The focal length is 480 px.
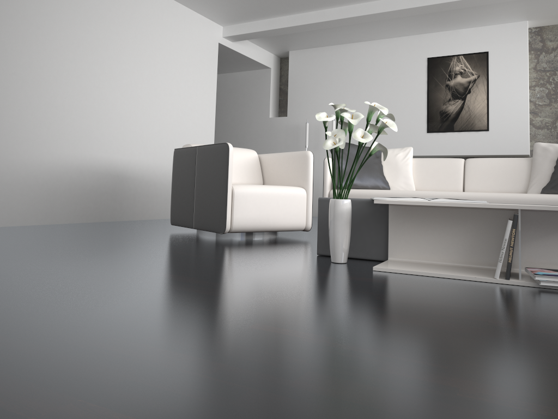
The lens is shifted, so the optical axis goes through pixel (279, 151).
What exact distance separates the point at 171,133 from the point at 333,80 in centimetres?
266

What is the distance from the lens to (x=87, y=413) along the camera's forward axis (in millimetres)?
713

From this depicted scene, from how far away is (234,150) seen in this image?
3999mm

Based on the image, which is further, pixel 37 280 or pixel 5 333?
pixel 37 280

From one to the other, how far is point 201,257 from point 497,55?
5020 mm

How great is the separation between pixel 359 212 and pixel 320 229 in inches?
9.7

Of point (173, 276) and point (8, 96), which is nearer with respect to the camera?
point (173, 276)

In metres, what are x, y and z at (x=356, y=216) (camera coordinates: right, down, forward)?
(0.41, 0.34, 2.53)

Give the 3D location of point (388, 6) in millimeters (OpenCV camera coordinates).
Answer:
(1206, -1598, 5294)

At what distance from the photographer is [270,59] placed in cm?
749

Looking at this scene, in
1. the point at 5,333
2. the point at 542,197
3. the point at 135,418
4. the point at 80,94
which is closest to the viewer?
the point at 135,418

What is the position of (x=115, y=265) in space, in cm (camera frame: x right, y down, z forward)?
(-71, 49, 207)

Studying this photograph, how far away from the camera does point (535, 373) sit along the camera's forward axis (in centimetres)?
93

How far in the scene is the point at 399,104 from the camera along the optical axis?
6.49m

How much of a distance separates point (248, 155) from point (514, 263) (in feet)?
7.74

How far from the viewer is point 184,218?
3632mm

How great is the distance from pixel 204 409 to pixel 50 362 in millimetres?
367

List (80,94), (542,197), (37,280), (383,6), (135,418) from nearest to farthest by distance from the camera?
(135,418), (37,280), (542,197), (80,94), (383,6)

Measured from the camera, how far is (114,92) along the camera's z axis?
4743 millimetres

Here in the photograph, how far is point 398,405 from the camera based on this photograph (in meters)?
0.78

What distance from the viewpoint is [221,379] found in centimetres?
86

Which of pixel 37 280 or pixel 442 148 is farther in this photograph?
pixel 442 148

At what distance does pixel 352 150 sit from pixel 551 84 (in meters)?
3.15
